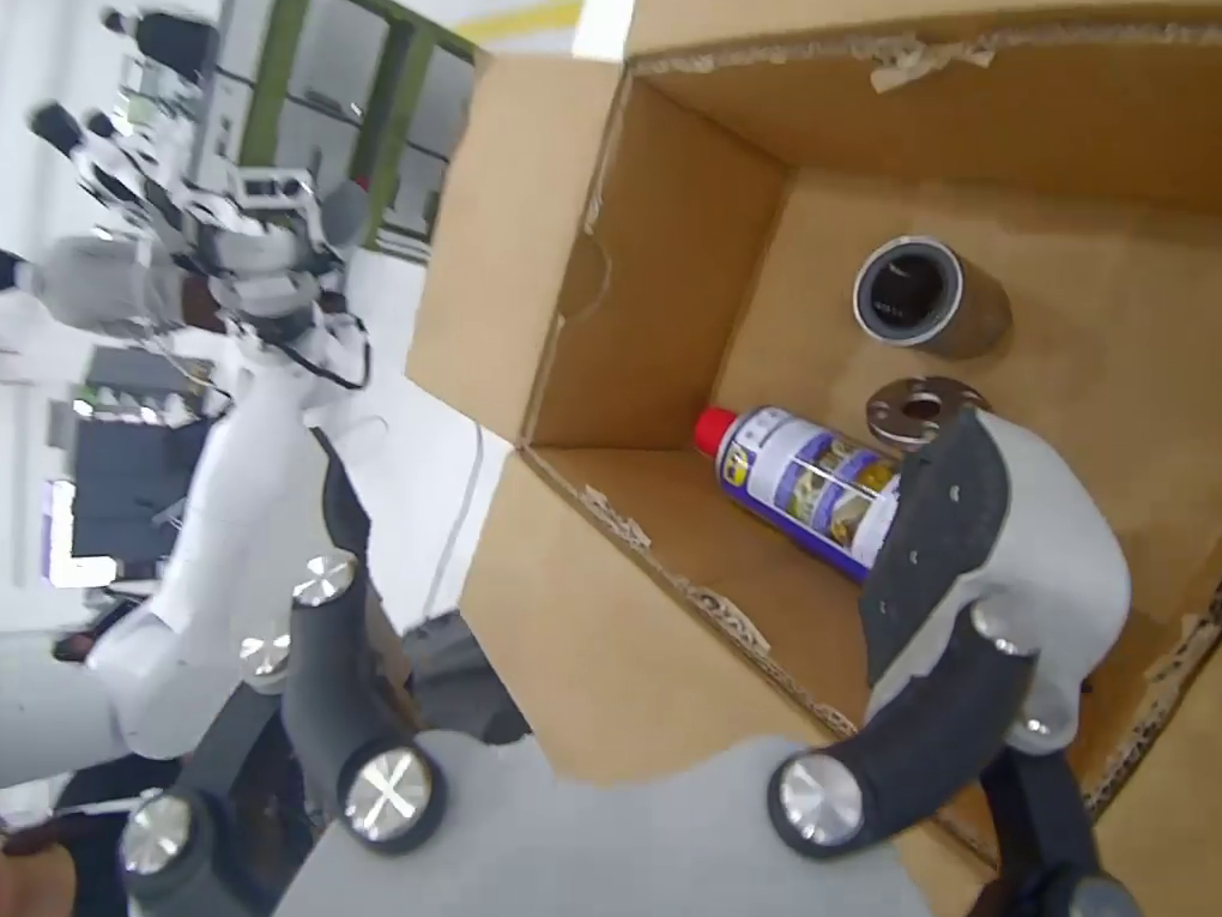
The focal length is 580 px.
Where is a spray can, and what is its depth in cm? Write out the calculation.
Position in the image: (808, 487)
Opposite edges: (771, 523), (816, 423)
Apparent size = sqrt((816 - 771)^2 + (523 - 423)^2) = 110 px
Real size: about 6.2 cm
Depth = focal length * real size / apparent size = 580 * 6.2 / 110 = 32.7 cm
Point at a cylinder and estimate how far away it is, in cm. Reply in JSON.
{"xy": [927, 296], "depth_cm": 27.9}
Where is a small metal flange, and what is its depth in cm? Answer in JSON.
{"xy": [921, 409], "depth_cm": 30.6}
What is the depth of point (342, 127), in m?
1.57
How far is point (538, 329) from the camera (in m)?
0.34
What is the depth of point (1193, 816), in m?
0.12
